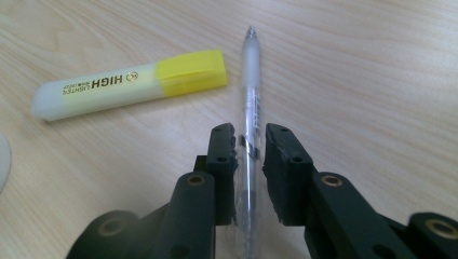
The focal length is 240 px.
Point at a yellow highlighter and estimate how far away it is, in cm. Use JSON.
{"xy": [185, 73], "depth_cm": 13.8}
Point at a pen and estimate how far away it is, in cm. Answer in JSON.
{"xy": [250, 139], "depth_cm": 10.9}
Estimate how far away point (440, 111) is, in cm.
12.8
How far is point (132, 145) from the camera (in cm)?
13.6
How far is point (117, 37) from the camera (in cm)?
18.1
